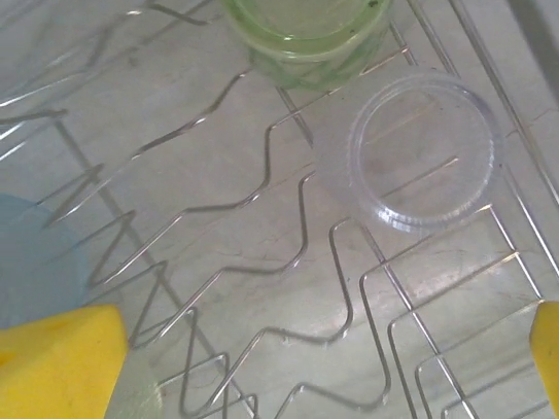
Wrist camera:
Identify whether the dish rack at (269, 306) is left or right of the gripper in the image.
Left

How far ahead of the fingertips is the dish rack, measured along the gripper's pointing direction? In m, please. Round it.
0.12 metres

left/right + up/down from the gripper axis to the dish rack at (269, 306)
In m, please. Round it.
Left 0.03 metres, down 0.11 metres

